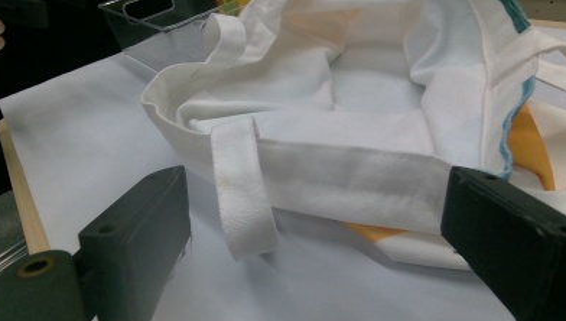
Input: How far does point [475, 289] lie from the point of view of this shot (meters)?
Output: 0.156 meters.
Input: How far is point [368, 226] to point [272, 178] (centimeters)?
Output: 6.0 centimeters.
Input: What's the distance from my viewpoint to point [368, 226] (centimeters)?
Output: 17.4 centimeters.
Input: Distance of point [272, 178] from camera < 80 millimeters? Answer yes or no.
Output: No.
